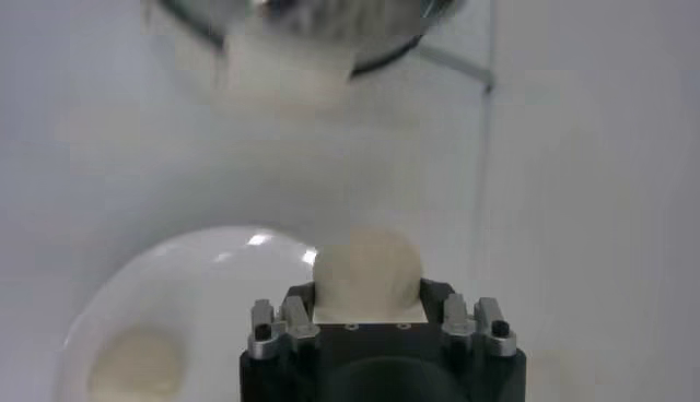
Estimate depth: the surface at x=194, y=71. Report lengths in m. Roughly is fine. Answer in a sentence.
The scene depth at the surface at x=194, y=71 is 0.40 m.

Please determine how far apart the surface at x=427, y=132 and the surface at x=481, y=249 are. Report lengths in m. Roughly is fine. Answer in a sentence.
From the surface at x=427, y=132 to the surface at x=481, y=249 it is 0.19 m.

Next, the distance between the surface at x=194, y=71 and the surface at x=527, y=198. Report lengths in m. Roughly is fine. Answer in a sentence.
The distance of the surface at x=194, y=71 from the surface at x=527, y=198 is about 0.43 m.

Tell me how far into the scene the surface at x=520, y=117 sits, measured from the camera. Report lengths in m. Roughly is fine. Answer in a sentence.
From the lens, the surface at x=520, y=117 is about 0.50 m away.

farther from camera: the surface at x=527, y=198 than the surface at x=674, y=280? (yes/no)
Yes.

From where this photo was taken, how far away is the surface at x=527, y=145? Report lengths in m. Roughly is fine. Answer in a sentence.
The camera sees the surface at x=527, y=145 at a depth of 0.48 m.

